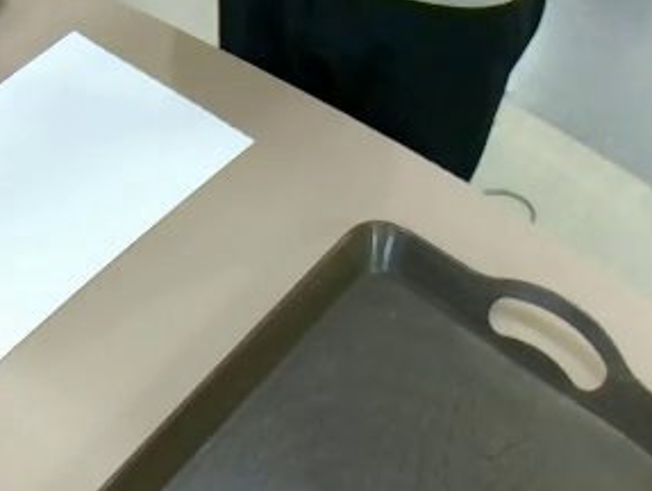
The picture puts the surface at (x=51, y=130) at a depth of 0.617 m.
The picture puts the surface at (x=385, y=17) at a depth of 0.761 m.
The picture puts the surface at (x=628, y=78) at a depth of 2.094 m.
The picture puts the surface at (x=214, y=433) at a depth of 0.467 m.
